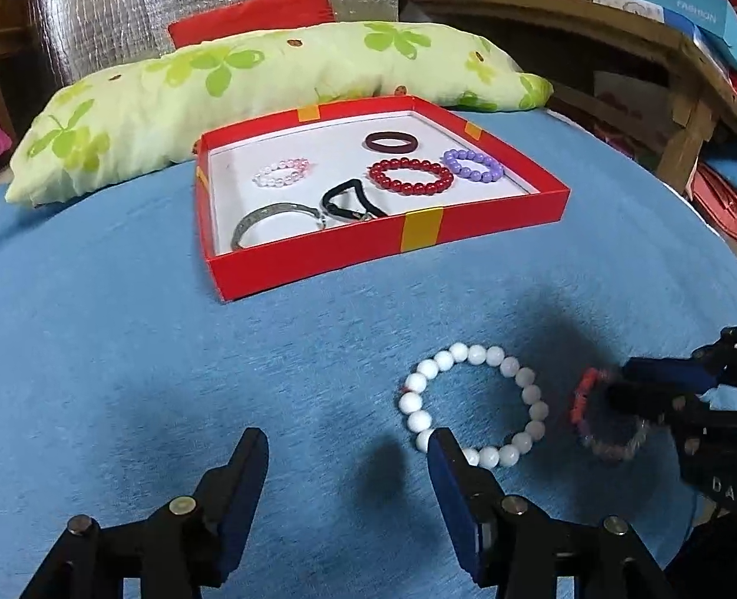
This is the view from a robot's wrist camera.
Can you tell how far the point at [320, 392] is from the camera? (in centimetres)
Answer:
16.2
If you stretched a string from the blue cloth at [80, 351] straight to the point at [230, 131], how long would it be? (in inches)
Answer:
11.5
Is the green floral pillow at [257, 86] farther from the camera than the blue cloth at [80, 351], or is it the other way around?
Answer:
green floral pillow
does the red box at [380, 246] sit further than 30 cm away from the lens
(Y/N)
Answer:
N
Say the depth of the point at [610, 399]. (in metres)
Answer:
0.153
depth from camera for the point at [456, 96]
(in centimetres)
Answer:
44.2
